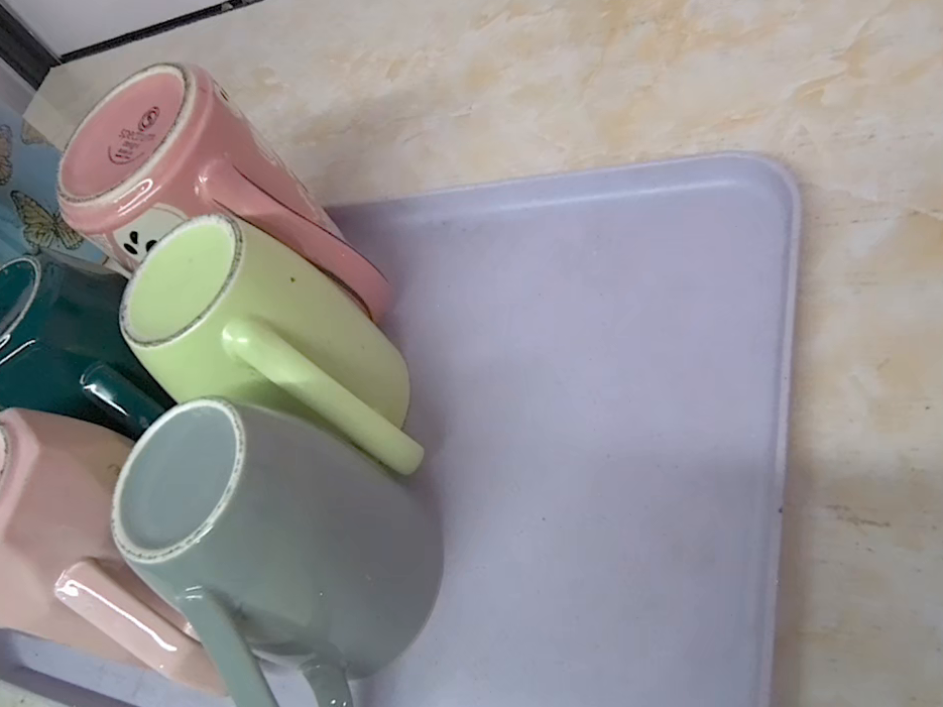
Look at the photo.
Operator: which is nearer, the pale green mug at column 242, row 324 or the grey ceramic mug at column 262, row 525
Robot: the grey ceramic mug
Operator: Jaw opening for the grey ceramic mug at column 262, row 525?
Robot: 9 cm
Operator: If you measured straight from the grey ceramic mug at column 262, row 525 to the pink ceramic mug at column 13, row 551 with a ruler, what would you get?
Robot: 9 cm
